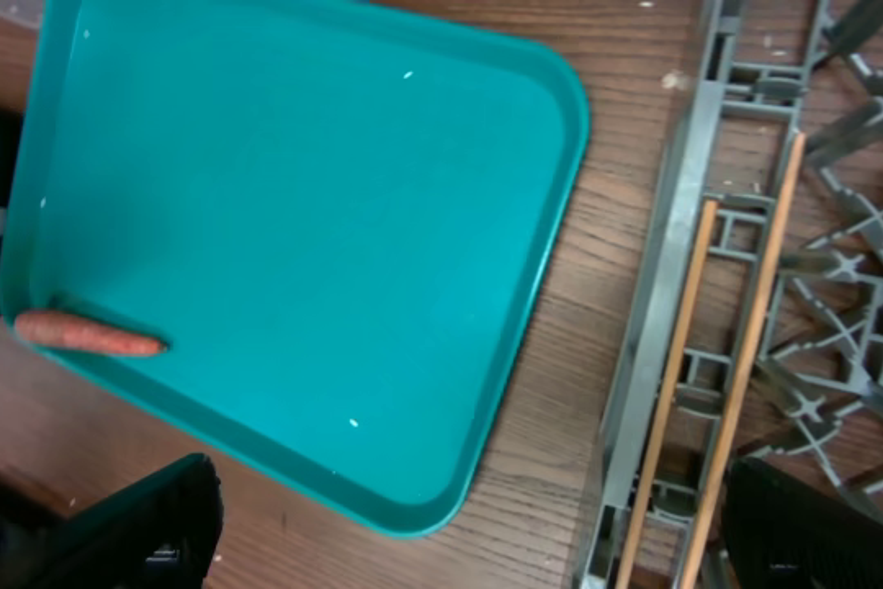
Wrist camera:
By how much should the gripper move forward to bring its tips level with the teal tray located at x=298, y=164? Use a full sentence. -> Measured along the approach axis, the fingertips are short of the teal tray by 28.0 centimeters.
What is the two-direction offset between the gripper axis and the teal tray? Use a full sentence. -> For the TCP to aim directly at the teal tray, the required in-plane correction is 11.5 centimeters to the left and 0.3 centimeters up.
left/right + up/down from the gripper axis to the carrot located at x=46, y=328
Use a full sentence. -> The in-plane displacement from the gripper axis to the carrot located at x=46, y=328 amounts to 31.7 centimeters to the left and 11.5 centimeters down.
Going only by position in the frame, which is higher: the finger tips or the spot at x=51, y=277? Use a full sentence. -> In the frame, the spot at x=51, y=277 appears higher than the finger tips.
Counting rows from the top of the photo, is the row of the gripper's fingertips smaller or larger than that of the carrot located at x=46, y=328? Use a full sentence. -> The row number is larger for the gripper's fingertips.
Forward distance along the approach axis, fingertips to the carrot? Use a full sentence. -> Moving straight along its axis, the tool tip reaches the level of the carrot after 27.1 centimeters.
